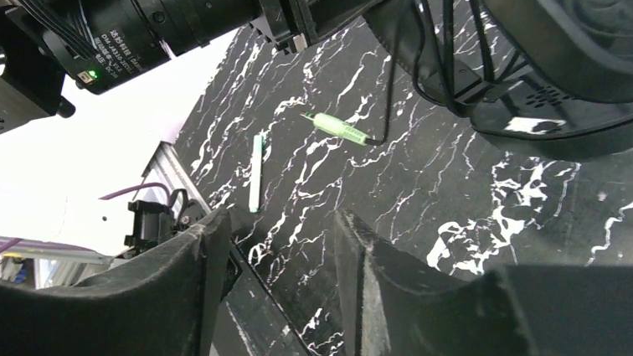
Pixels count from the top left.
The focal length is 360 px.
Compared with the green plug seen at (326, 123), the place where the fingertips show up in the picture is lower.
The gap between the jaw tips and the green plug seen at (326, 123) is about 354 millimeters.
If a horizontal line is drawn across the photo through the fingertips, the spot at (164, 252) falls below it.
